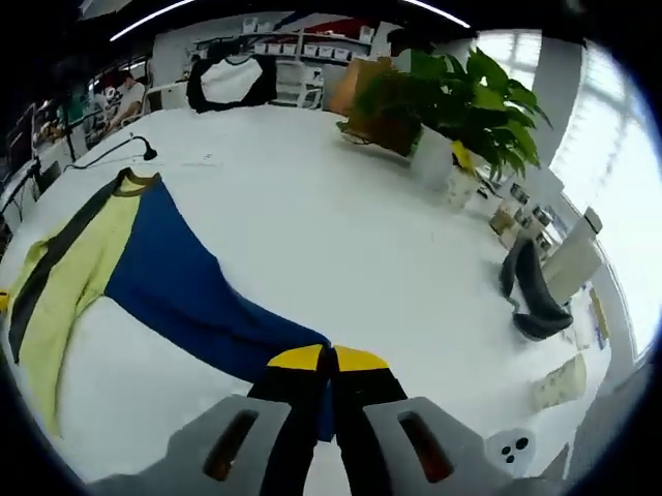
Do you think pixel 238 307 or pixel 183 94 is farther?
pixel 183 94

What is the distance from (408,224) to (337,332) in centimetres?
21.3

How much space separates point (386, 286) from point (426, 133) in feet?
1.17

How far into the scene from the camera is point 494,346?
0.20 m

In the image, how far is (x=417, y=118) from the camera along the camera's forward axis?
1.329ft

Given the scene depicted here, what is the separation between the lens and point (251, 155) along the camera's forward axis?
1.298 feet

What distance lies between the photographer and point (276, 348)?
6.17 inches

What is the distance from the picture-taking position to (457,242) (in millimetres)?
329

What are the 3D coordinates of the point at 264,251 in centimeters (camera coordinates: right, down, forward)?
(-7.2, 0.5, 23.8)

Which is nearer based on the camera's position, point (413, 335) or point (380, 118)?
point (413, 335)

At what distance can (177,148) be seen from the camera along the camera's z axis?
1.288 ft

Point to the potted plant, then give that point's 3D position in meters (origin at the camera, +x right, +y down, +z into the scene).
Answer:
(445, 98), at (0.234, -0.299, 0.316)

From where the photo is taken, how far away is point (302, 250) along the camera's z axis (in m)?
0.25

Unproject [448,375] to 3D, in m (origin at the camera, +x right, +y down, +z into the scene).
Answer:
(0.123, 0.132, 0.172)

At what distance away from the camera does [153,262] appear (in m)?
0.19

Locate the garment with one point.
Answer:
[176, 274]

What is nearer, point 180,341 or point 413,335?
point 180,341

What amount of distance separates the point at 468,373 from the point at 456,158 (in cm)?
37.8

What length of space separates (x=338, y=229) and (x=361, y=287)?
0.293 feet
